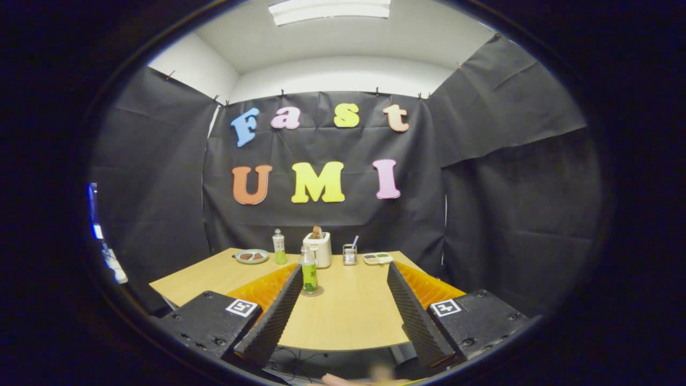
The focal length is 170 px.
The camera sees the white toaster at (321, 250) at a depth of 78.6 cm.
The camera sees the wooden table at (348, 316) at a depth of 39.1 cm.
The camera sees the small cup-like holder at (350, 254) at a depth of 85.6 cm.
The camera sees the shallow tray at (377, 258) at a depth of 85.9 cm.
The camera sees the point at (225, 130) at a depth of 108.5 cm.
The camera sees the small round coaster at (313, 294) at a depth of 52.4 cm.
